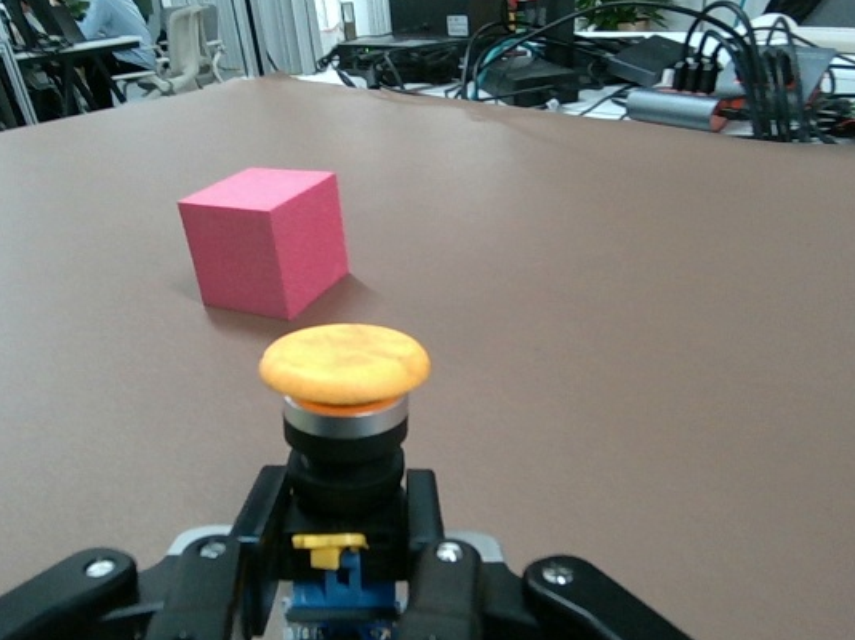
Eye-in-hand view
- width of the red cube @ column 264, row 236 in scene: 3 inches.
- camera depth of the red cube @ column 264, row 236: 11 inches.
